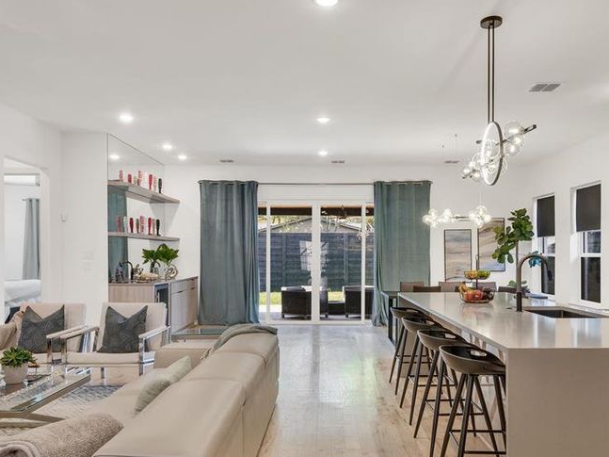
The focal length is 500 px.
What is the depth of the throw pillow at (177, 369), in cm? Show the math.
Edges: (168, 374), (191, 358)
Real span ≈ 15.2 cm
Span in pixels = √((191 - 168)² + (374 - 358)²) = 28 px
Distance from the camera = focal length × real span / span in pixels = 500 × 15.2 / 28 = 271.4 cm
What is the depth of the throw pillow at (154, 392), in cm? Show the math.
Edges: (134, 411), (171, 378)
Real span ≈ 22.9 cm
Span in pixels = √((171 - 134)² + (411 - 378)²) = 50 px
Distance from the camera = focal length × real span / span in pixels = 500 × 22.9 / 50 = 229.0 cm
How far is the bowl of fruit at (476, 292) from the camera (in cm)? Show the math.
Edges: (458, 292), (494, 294)
Real span ≈ 27.8 cm
Span in pixels = √((494 - 458)² + (294 - 292)²) = 36 px
Distance from the camera = focal length × real span / span in pixels = 500 × 27.8 / 36 = 386.1 cm
